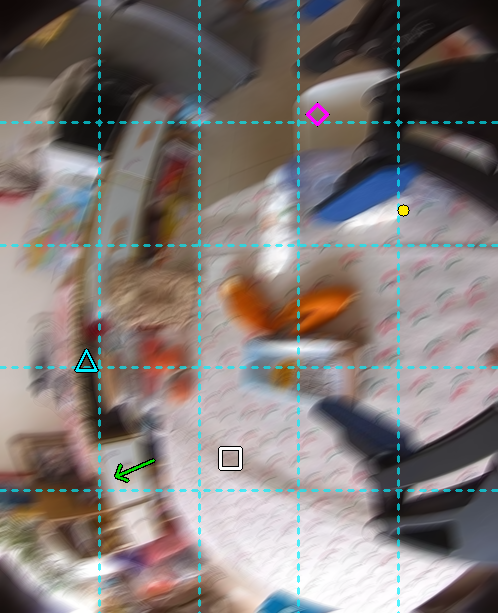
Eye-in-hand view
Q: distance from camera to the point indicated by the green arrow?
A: From where the picture was taken, the point indicated by the green arrow is about 27 inches away.
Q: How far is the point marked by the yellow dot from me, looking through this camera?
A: From where the picture was taken, the point marked by the yellow dot is about 6 inches away.
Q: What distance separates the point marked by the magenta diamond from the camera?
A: The distance from the camera to the point marked by the magenta diamond is 12 inches.
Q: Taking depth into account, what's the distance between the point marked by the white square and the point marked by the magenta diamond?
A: The distance from the point marked by the white square to the point marked by the magenta diamond is 23 inches.
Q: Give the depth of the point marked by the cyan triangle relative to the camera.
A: Measured from the camera, the point marked by the cyan triangle is 29 inches away.
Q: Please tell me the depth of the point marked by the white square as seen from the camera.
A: The camera is separated from the point marked by the white square by 11 inches.
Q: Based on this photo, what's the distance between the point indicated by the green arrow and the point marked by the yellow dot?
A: Measured in 3D, the distance from the point indicated by the green arrow to the point marked by the yellow dot is 46 inches.
